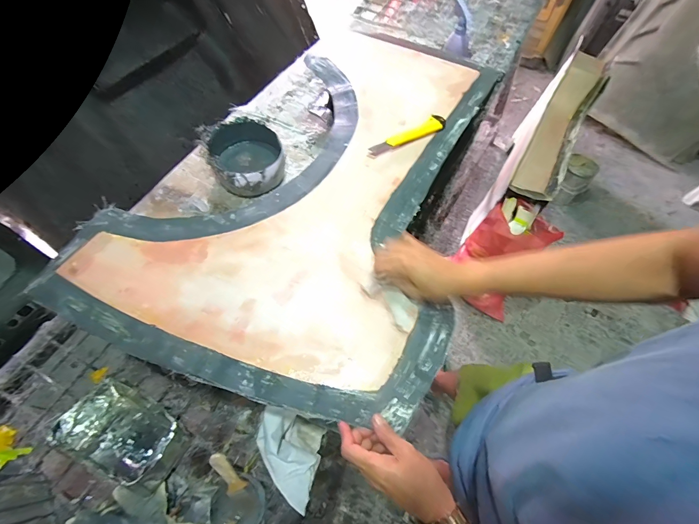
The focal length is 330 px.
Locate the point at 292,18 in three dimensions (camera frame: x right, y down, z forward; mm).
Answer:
(-278, -1187, 1599)

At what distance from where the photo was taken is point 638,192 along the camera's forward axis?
178.6cm

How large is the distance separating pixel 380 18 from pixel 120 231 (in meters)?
1.150

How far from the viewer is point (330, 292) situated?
509mm

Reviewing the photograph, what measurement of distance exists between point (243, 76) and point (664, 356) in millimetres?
1750

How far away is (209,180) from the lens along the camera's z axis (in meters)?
0.847

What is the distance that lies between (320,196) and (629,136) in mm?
2116

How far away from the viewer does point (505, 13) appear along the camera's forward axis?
115.4cm

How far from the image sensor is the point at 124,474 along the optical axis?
1.774 ft

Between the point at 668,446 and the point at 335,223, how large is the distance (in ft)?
1.553

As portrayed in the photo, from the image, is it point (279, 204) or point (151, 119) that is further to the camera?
point (151, 119)

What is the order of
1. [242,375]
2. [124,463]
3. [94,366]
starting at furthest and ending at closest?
1. [94,366]
2. [124,463]
3. [242,375]

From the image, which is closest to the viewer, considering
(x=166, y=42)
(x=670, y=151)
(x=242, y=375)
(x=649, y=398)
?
(x=649, y=398)

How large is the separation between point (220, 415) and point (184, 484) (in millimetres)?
112

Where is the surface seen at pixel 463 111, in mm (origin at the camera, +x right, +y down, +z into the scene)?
(250, -331, 720)

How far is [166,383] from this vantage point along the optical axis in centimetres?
63.3

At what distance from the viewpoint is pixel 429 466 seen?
1.221 feet

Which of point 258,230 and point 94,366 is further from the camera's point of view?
point 94,366

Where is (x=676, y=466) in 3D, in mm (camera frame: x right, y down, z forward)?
(201, 126, 201)

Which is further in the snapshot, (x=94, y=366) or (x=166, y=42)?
(x=166, y=42)

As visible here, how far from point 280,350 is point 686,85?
2.359 metres

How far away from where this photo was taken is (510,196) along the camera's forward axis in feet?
3.887

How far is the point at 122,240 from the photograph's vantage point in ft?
1.837
